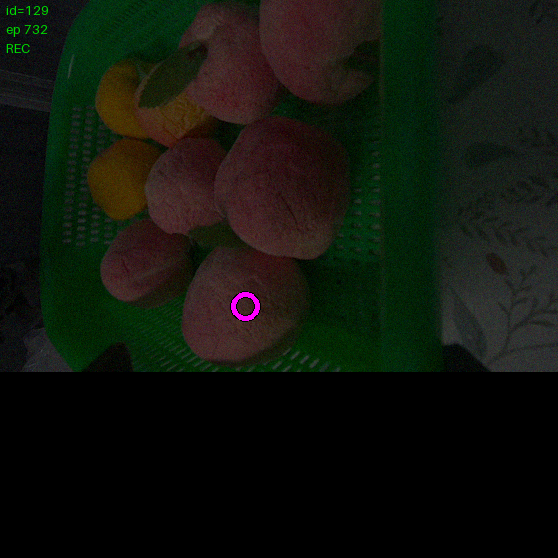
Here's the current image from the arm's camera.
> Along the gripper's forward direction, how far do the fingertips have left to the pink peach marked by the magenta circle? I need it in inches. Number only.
2.2
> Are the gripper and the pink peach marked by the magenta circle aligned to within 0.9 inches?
No.
